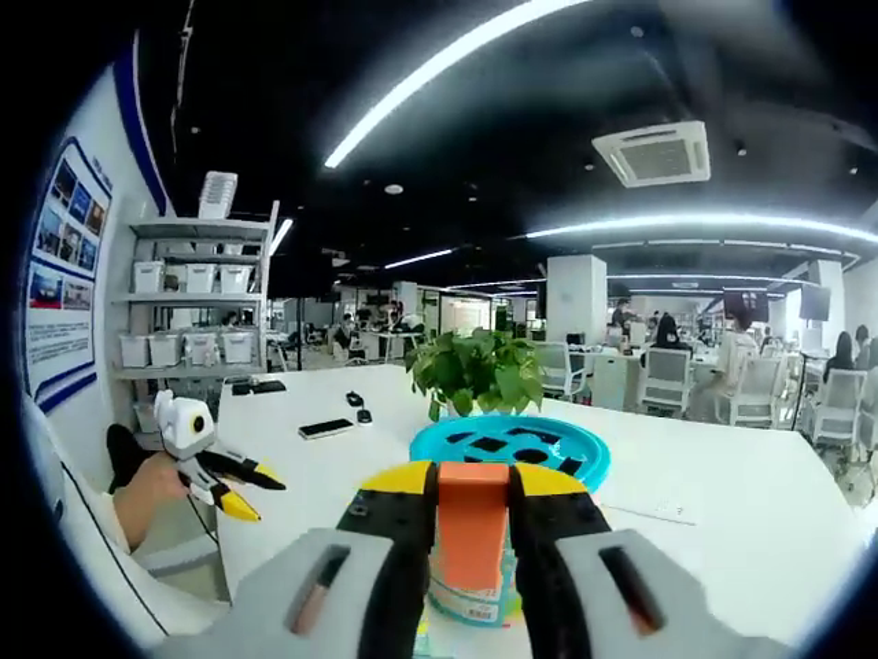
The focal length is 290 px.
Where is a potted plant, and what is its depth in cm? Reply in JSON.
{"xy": [486, 370], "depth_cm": 68.1}
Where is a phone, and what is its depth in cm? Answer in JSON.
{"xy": [316, 431], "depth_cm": 70.4}
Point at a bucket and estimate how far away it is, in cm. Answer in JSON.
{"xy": [491, 438], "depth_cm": 31.0}
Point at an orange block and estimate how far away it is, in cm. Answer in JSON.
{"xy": [471, 518], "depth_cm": 10.1}
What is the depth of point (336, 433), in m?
0.731
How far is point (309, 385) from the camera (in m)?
1.265
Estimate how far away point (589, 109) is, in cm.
153.1
